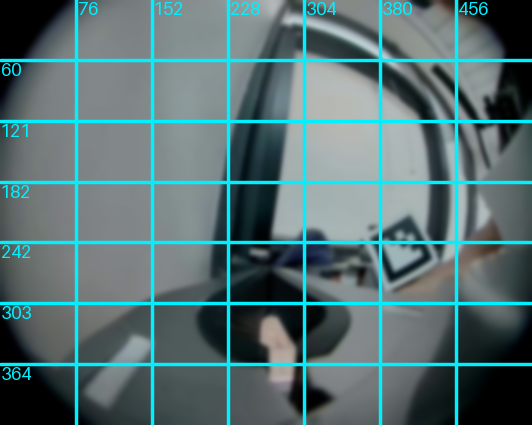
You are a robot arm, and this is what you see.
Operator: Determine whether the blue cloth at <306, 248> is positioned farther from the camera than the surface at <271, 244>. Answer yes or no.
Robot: No
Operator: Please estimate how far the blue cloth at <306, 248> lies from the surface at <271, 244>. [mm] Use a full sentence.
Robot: The segment joining the blue cloth at <306, 248> and the surface at <271, 244> has a length of 89 mm.
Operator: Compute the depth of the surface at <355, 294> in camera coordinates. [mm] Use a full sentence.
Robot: From the look of it, the surface at <355, 294> is 54 mm from the camera.
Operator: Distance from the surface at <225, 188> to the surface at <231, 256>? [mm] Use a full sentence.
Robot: The estimated distance from the surface at <225, 188> to the surface at <231, 256> is 124 mm.
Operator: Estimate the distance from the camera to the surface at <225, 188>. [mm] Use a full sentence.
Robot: From where the picture was taken, the surface at <225, 188> is about 204 mm away.
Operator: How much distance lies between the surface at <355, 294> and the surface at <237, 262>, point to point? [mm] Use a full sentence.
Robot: Measured point to point, the surface at <355, 294> and the surface at <237, 262> are 209 mm apart.
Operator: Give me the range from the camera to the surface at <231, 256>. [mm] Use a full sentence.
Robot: The camera sees the surface at <231, 256> at a depth of 220 mm.
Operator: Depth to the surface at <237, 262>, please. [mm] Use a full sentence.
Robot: The surface at <237, 262> lies at roughly 225 mm from the camera.
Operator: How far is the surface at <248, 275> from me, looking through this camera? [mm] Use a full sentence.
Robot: Along the camera's viewing axis, the surface at <248, 275> is 94 mm out.
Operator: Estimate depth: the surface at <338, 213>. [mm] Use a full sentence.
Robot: The estimated depth of the surface at <338, 213> from the camera is 317 mm.
